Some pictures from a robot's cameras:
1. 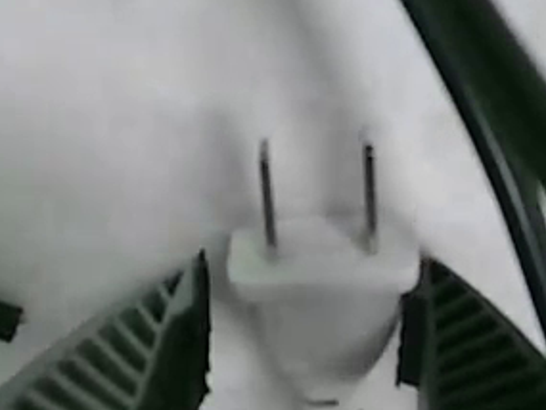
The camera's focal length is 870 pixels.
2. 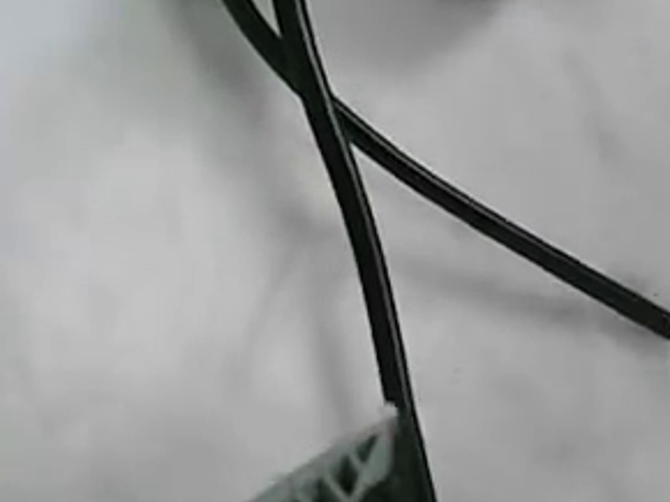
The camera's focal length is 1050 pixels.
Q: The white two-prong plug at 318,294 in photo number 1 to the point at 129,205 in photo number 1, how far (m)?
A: 0.031 metres.
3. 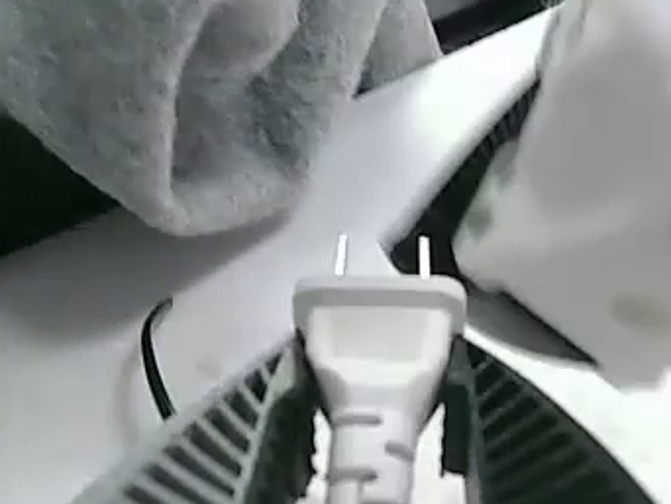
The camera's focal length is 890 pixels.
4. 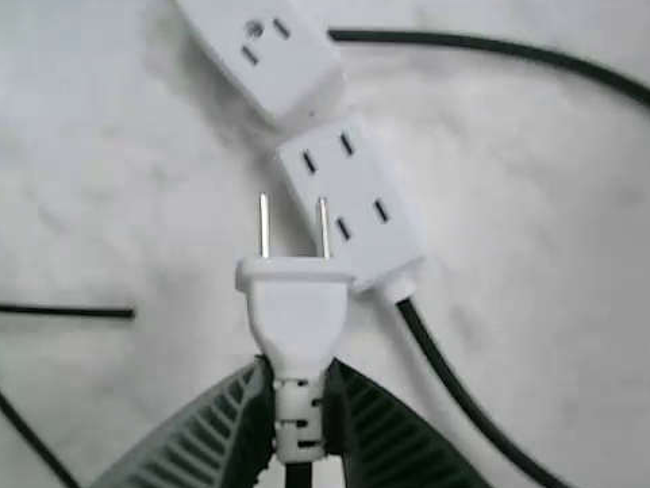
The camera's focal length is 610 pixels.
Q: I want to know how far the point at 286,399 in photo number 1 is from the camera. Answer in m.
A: 0.139 metres.
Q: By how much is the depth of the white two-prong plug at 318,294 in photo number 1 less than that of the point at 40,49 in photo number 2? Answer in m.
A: 0.073 metres.
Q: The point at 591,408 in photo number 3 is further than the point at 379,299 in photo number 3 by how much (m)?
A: 0.155 metres.
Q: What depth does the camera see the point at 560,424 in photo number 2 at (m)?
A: 0.168 metres.
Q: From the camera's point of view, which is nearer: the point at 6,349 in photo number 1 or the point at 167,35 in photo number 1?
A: The point at 167,35 in photo number 1.
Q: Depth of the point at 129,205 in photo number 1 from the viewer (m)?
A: 0.127 metres.
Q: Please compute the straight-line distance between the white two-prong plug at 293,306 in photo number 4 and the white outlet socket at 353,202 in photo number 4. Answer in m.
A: 0.061 metres.
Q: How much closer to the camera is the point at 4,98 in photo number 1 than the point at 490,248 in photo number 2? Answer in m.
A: 0.056 metres.
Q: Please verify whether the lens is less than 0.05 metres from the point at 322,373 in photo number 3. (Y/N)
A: N.
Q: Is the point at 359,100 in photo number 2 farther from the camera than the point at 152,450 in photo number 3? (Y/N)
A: Y.
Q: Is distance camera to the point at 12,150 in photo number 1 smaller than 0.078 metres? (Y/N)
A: N.
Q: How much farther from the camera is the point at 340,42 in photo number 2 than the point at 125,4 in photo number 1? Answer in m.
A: 0.074 metres.
